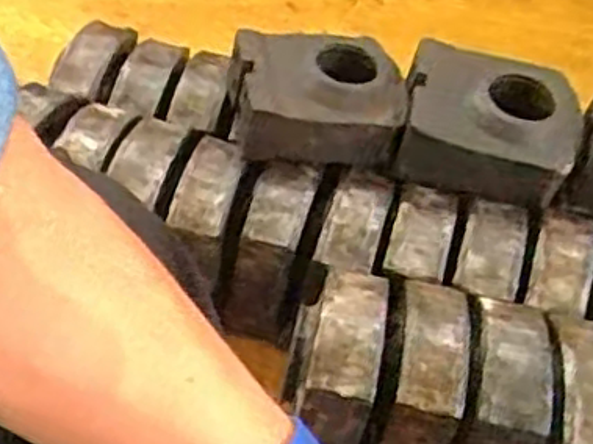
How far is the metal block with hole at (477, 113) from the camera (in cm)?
102.1
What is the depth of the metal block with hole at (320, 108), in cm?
103.5
